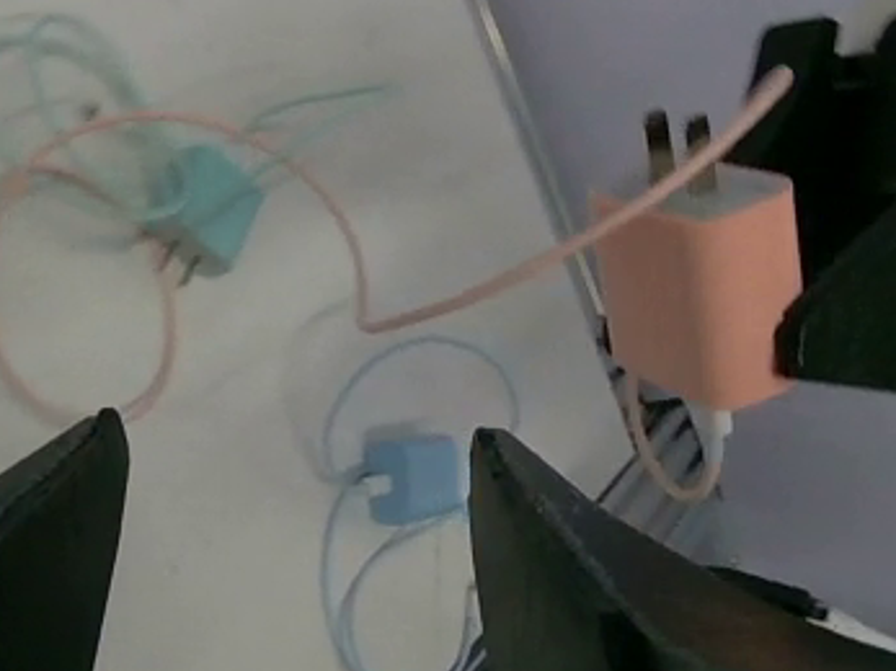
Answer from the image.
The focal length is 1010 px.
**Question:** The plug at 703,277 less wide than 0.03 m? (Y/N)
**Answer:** N

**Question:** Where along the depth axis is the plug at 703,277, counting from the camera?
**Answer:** Looks like 19.3 cm.

